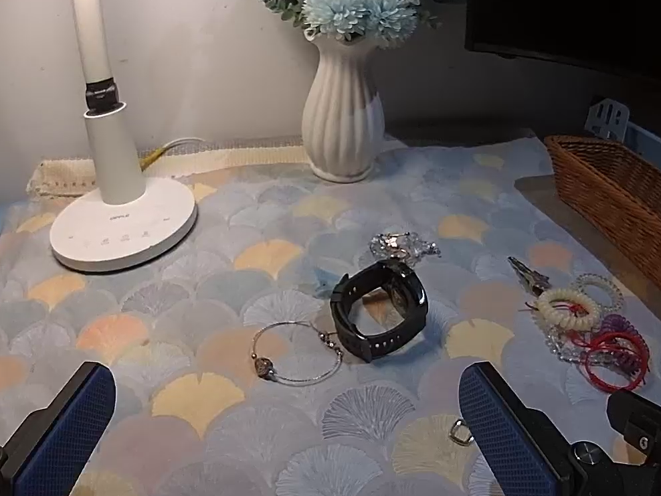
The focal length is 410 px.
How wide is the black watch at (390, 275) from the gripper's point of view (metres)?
about 0.063 metres
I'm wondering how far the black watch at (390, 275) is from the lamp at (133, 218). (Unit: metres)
about 0.254 metres
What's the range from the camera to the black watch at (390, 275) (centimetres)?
about 28.5 centimetres
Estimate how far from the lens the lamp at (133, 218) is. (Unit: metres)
about 0.391 metres
